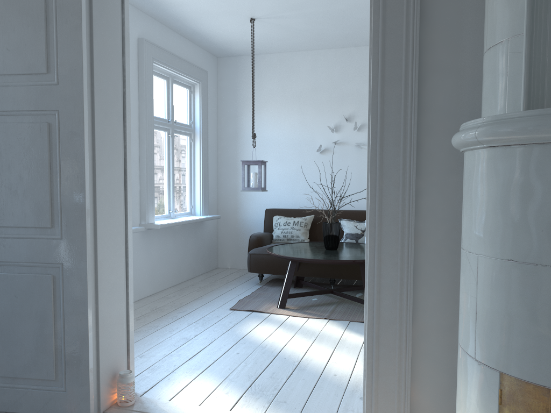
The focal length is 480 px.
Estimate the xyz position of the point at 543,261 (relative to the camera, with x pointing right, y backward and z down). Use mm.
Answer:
(687, -1225, 119)

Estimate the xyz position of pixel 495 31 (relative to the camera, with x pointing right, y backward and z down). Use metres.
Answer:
(0.65, -1.42, -0.55)

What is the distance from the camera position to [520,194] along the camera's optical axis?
1266 mm

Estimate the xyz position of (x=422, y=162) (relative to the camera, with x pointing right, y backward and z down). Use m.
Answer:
(0.57, -1.86, -0.20)

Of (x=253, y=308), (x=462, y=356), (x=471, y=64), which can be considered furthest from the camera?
(x=253, y=308)

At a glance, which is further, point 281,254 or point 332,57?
point 332,57

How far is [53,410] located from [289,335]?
5.82 ft

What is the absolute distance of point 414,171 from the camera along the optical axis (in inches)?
71.3

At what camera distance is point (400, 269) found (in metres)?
1.85

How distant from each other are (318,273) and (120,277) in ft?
9.52

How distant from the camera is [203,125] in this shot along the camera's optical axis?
5.83m

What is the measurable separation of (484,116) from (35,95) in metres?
1.93

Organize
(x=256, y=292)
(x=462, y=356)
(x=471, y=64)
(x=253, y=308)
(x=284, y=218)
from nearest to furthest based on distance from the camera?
(x=462, y=356) → (x=471, y=64) → (x=253, y=308) → (x=256, y=292) → (x=284, y=218)

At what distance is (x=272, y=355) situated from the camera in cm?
321

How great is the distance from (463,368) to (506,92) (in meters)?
0.85

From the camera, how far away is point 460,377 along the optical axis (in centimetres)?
154

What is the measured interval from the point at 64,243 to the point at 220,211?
4208mm

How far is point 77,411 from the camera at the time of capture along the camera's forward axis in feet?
7.53

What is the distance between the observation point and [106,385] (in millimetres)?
2401

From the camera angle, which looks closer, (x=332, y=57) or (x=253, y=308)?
(x=253, y=308)

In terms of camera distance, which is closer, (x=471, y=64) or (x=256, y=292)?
(x=471, y=64)

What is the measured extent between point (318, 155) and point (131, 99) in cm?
245

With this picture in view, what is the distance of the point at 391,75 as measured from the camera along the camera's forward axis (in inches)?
71.5
